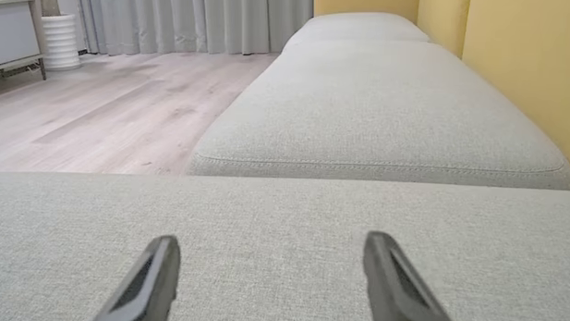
Is it the spot at x=475, y=36 or the spot at x=285, y=253 that's farther from the camera? The spot at x=475, y=36.
How much greater is the camera distance to the spot at x=28, y=31 than to the spot at x=206, y=105? ~0.54 m.
From the camera's point of view, which is nearer: the spot at x=437, y=17 or the spot at x=205, y=85? The spot at x=437, y=17.
Estimate how far from the lens the spot at x=113, y=267 is. ~0.30 m.
Tell me the distance between the spot at x=205, y=85 and the spot at x=113, y=267. ~2.47 m.
